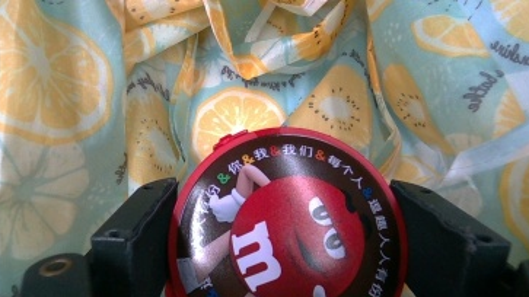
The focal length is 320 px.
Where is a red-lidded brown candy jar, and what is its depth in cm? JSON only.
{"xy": [284, 236], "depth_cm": 7.1}
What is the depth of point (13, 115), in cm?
9.4
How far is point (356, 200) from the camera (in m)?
0.074
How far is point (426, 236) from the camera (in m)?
0.073
